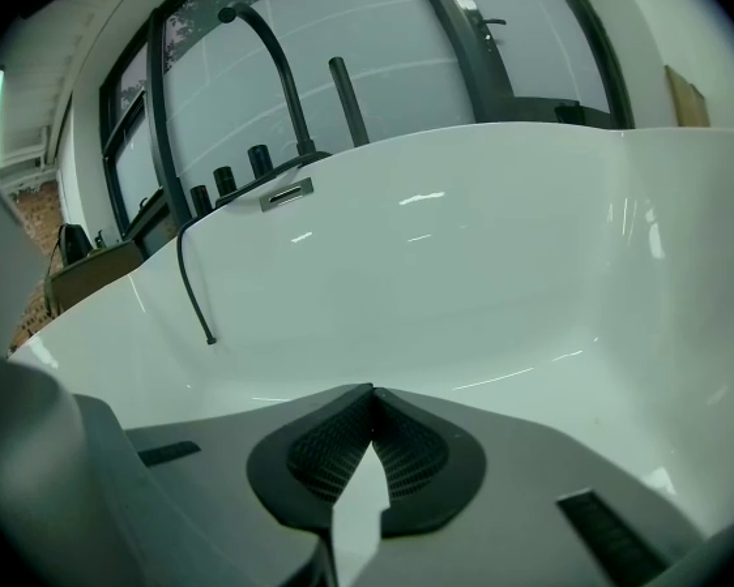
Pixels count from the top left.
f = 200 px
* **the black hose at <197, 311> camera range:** 37 centimetres
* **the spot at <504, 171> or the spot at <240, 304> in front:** the spot at <504, 171>
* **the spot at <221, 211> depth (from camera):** 30 centimetres
